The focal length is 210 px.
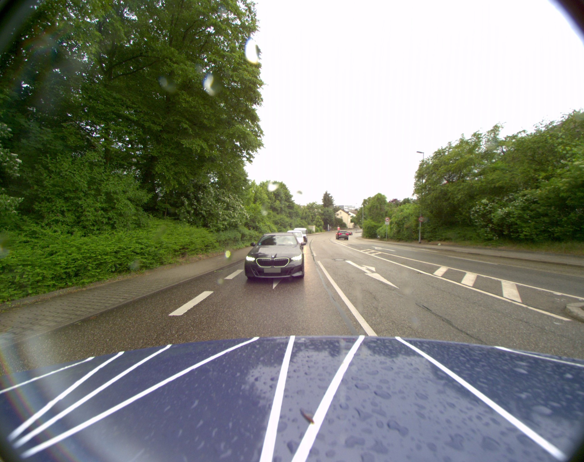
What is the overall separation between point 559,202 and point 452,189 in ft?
21.0

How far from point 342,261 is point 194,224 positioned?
901 centimetres

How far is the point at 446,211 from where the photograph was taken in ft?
60.0

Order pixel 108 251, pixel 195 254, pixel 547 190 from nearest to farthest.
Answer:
pixel 108 251, pixel 195 254, pixel 547 190

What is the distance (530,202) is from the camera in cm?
1231

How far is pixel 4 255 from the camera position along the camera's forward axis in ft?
14.5

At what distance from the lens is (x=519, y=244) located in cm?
1380

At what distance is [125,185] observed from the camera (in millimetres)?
6844

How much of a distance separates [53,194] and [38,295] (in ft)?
8.87

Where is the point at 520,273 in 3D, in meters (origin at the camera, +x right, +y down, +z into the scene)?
(8.63, 1.53, 7.79)

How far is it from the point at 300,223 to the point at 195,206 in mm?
46919

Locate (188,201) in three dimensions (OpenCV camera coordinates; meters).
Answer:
(-6.42, -1.94, 12.53)

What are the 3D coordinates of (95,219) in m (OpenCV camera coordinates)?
(-5.77, -0.40, 5.99)

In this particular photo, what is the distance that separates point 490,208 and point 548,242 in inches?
137

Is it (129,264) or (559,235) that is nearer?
(129,264)

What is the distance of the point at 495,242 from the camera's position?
14.9m

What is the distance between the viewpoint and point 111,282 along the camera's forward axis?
598 centimetres

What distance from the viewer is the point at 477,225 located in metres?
15.9

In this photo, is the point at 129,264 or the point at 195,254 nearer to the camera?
the point at 129,264

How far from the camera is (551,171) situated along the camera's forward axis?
39.9 feet

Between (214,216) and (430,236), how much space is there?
21720 mm

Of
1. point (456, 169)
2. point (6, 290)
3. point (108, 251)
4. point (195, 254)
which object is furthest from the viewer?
point (456, 169)
